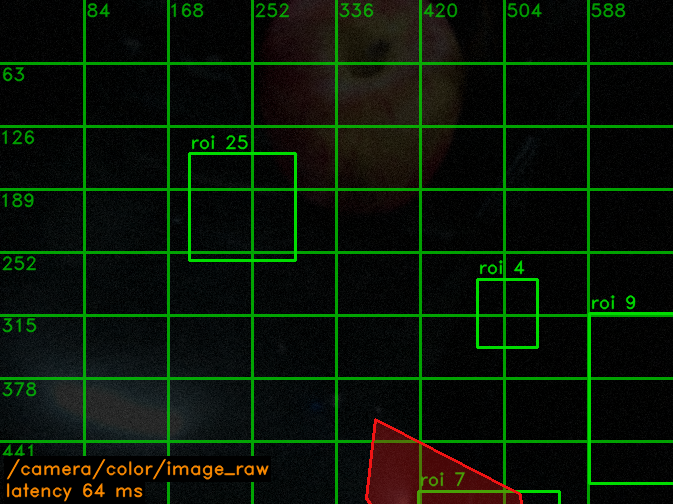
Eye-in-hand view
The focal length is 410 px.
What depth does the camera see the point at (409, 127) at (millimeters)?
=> About 119 mm.
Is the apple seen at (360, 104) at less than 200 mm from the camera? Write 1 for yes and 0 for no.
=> 1
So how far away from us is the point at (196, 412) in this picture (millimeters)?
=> It's about 148 mm away.
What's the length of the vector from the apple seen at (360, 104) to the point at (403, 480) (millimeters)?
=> Roughly 127 mm in a straight line.
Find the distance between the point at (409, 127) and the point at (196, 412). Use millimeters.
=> About 123 mm, straight-line.
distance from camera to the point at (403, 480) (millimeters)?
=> Close to 143 mm.
